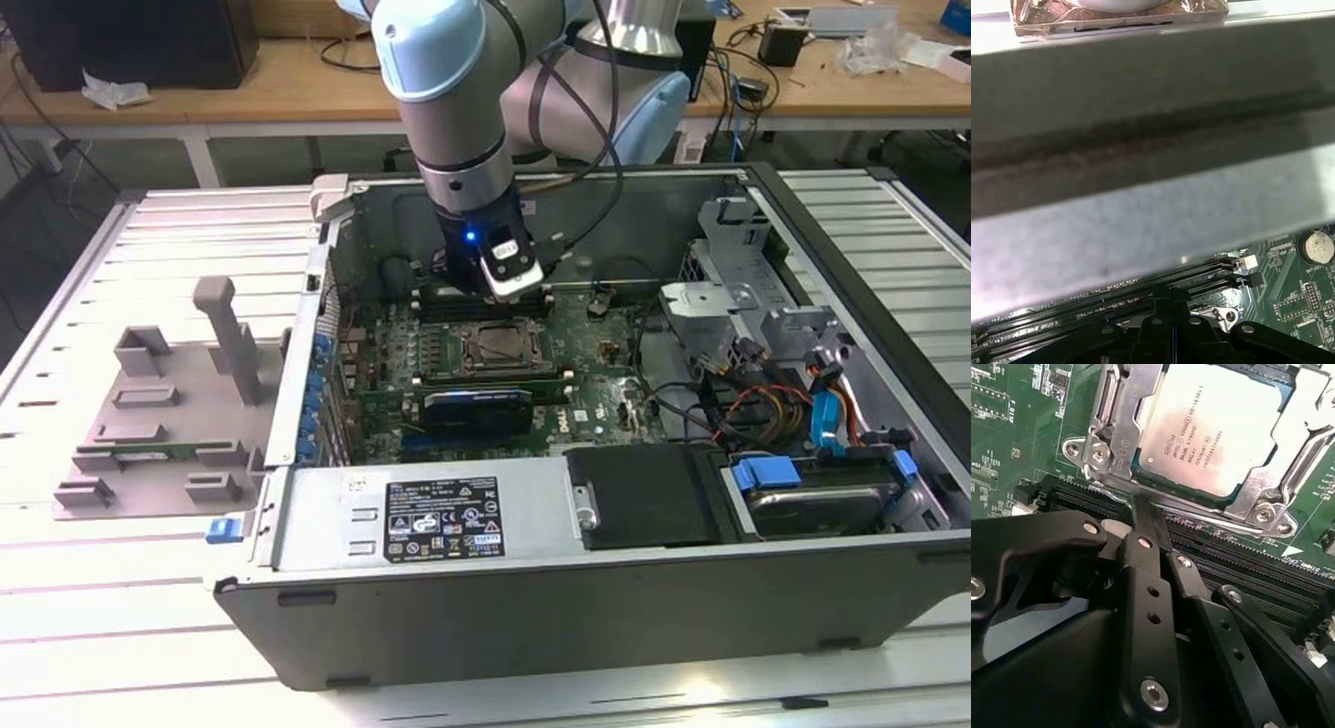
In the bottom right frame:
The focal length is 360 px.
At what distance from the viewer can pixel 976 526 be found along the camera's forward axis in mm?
85

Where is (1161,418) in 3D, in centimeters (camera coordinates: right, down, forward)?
(0.3, -4.6, 13.0)

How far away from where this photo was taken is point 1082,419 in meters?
0.142

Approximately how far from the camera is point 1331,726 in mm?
87

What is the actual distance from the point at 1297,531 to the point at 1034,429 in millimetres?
119

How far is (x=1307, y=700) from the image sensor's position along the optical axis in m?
0.097

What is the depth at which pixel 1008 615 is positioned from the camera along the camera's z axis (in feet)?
0.315

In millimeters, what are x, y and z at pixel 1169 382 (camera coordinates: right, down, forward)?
(6, -56, 123)

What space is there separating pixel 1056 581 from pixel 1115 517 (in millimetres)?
60

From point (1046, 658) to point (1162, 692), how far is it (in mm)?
23

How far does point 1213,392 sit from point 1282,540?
0.072m

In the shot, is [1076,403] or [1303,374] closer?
[1303,374]

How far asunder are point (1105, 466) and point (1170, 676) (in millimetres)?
98

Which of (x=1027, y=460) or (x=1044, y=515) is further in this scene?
(x=1027, y=460)

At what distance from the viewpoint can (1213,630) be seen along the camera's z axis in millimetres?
94

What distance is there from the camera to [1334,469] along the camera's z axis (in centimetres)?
13.9

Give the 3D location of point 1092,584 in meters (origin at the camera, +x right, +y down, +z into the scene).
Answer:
(-0.020, 0.013, 0.119)

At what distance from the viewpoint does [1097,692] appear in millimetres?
69

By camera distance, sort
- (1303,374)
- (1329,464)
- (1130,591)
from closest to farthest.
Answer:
(1130,591), (1303,374), (1329,464)

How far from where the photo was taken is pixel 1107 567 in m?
0.119

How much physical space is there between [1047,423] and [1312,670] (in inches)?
5.08

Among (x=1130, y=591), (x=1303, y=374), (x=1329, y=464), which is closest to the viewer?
(x=1130, y=591)
